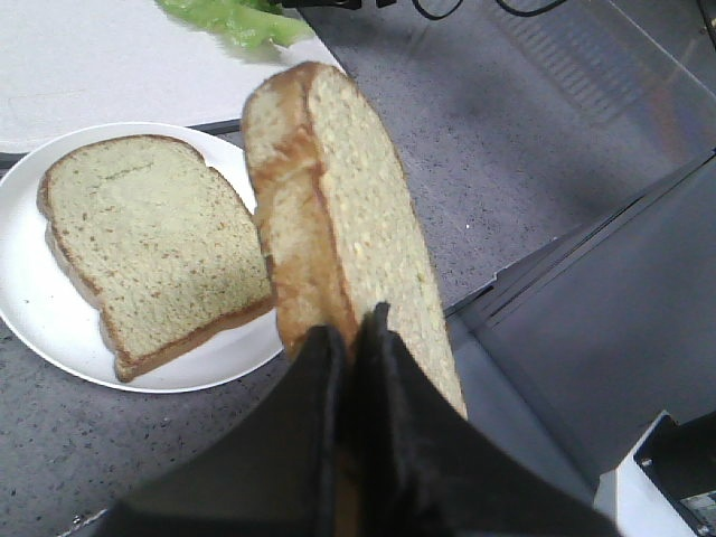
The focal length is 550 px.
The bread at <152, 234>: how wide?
10.7 centimetres
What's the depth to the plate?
28.6 centimetres
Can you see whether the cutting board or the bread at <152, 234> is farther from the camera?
The cutting board
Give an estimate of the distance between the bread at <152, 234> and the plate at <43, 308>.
6.6 centimetres
